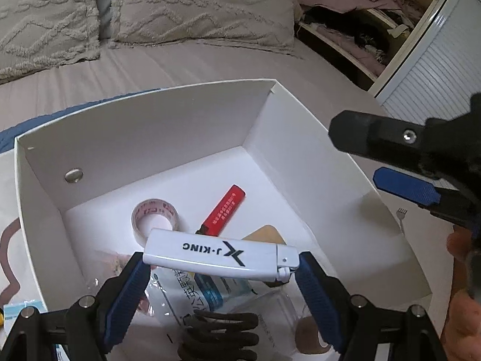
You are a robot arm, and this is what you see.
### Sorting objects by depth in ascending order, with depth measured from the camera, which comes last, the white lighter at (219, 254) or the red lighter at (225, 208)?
The red lighter

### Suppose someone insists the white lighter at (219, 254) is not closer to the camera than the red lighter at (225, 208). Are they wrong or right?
Wrong

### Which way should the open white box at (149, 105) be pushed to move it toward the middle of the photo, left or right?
Right

